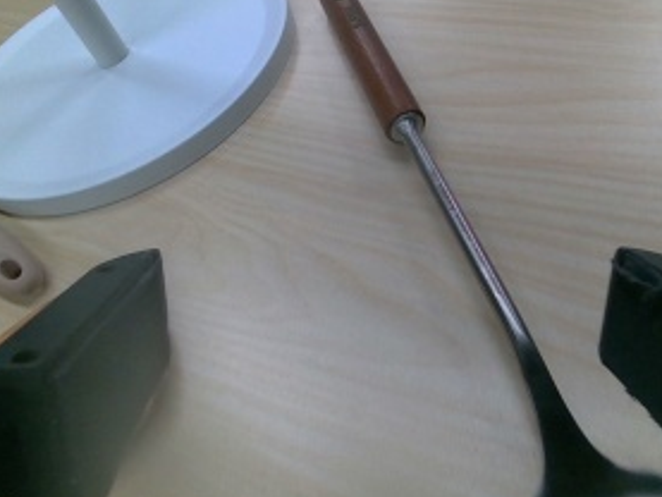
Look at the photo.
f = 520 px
Pixel 314,53 is how far from the camera? Round it. Answer in a sentence. It's 11 inches away.
The metal ladle seen at 476,254 is how far from the camera? Round it. Answer in a sentence. It's 7 inches away.
Pixel 154,318 is how far from the camera? Round it. Answer in a sentence. It's 4 inches away.
Pixel 25,299 is how far from the camera? Round it. Answer in a sentence. It's 9 inches away.
Pixel 598,151 is how far from the camera? Round it. Answer in a sentence. It's 8 inches away.
Pixel 233,101 is how far from the camera? Round it. Answer in a sentence. It's 10 inches away.
What's the camera depth reading for pixel 421,486? Round it. Tell me briefly. Depth: 6 inches.
What is the distance between pixel 347,419 and pixel 598,151, measured point to point? Round it. Tell me briefly. Estimated: 5 inches.
